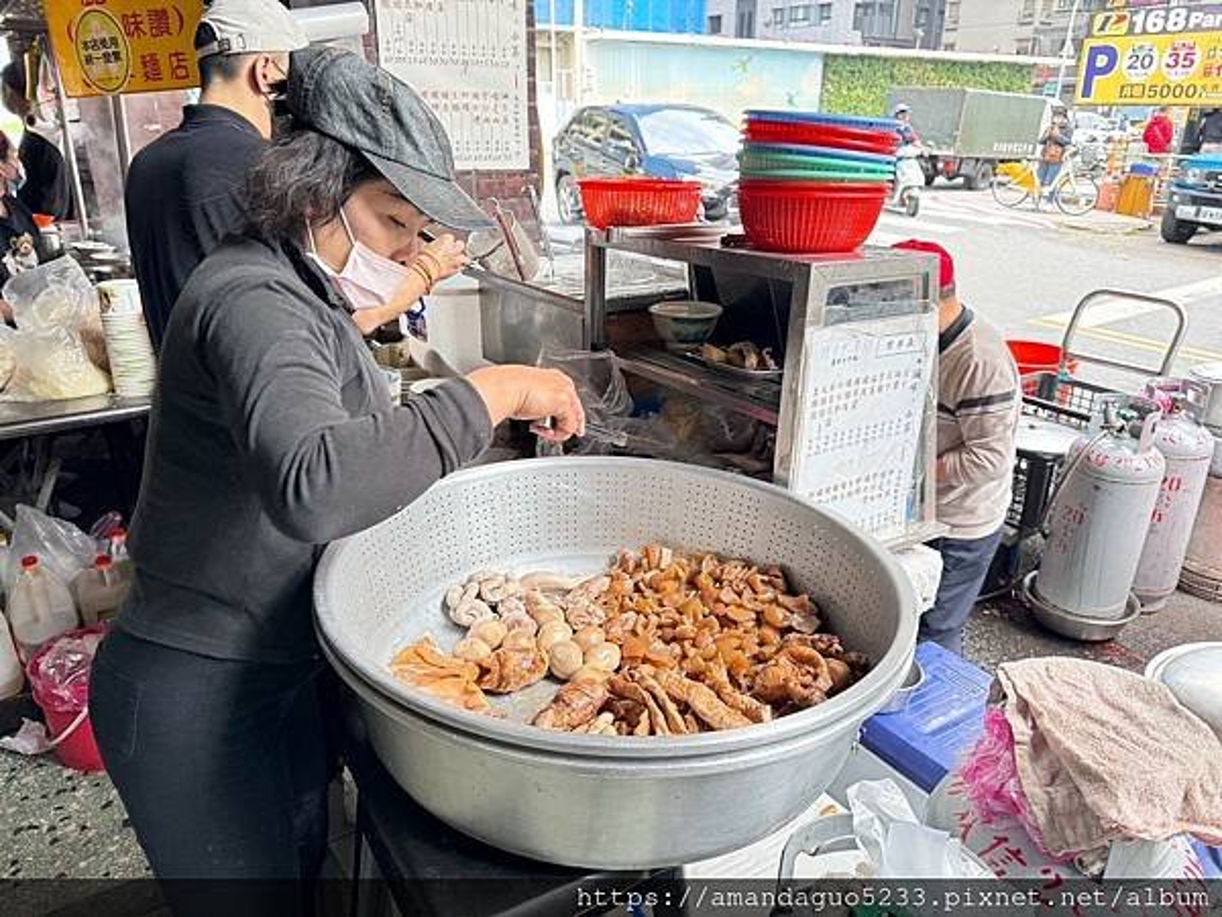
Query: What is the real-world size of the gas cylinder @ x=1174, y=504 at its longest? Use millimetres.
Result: 742 mm
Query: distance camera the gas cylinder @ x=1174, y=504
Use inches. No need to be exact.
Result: 150 in
